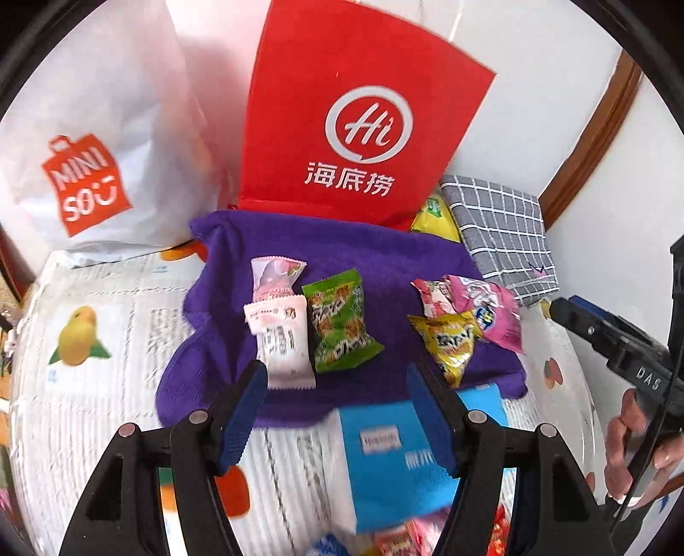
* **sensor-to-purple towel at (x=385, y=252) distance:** 32.5 centimetres
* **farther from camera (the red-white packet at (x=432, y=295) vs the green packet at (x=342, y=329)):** the red-white packet
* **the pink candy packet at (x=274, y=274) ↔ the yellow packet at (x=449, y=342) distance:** 17.7 centimetres
